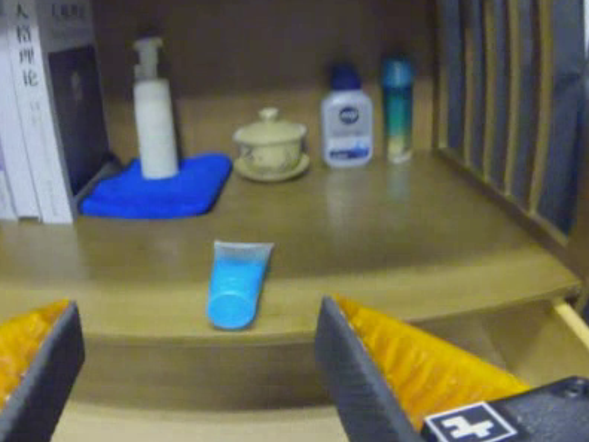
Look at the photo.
Operator: I want to know how far pixel column 543, row 225 is from the camera. Answer in inches. Roughly is fine.
Robot: 15
Operator: How far away from the viewer does pixel column 158, row 149 sit? Answer in inches. Roughly is fine.
Robot: 21
Operator: I need to know which is nearer the camera, pixel column 499, row 176 or pixel column 473, row 418.
Robot: pixel column 473, row 418
